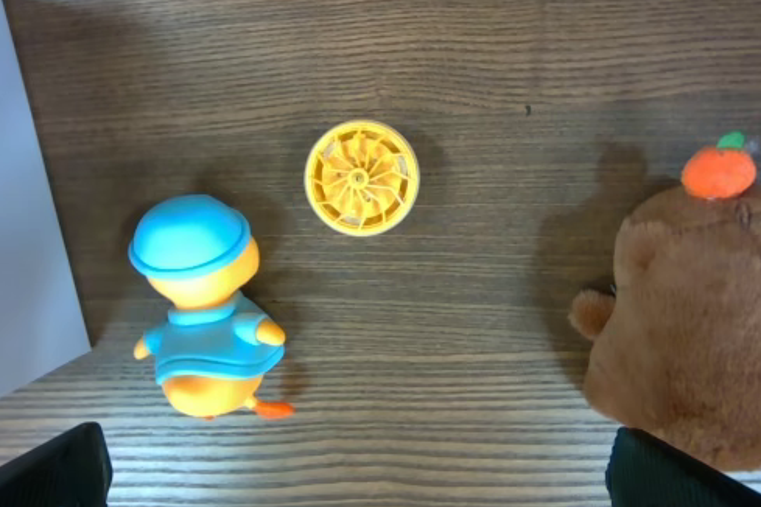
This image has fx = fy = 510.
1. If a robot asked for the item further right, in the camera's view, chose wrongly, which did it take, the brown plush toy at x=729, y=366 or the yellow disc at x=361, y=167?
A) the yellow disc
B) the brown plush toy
A
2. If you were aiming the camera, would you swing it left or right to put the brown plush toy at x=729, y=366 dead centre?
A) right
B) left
A
